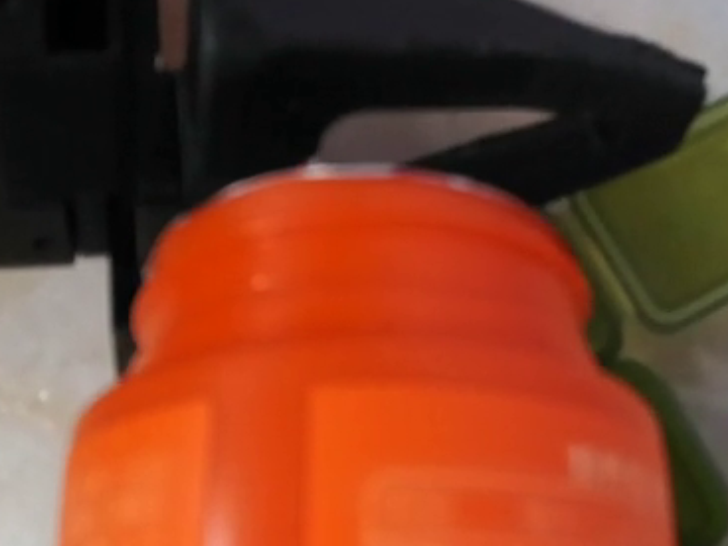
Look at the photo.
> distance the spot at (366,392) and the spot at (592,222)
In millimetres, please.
about 94mm
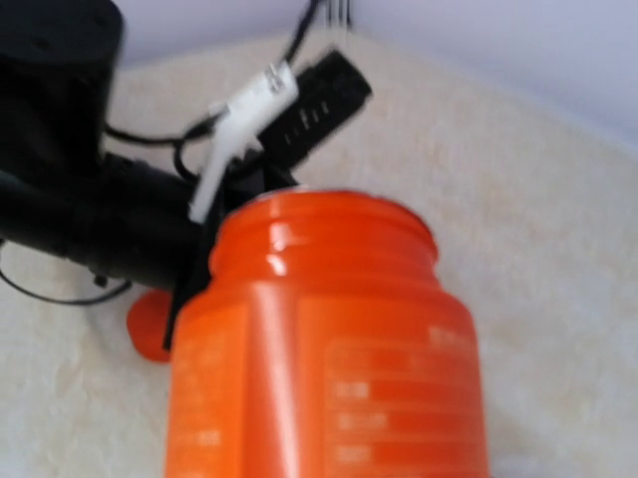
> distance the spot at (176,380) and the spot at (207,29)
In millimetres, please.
about 836mm
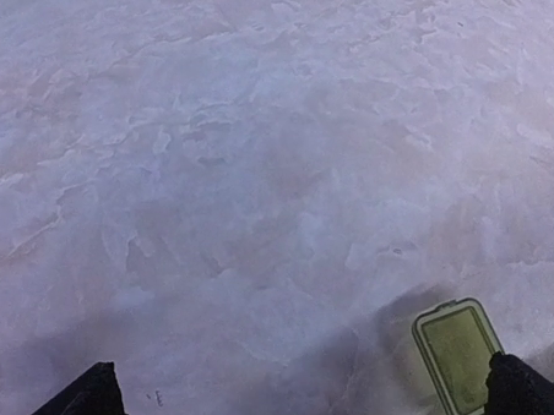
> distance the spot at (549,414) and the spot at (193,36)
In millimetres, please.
about 260mm
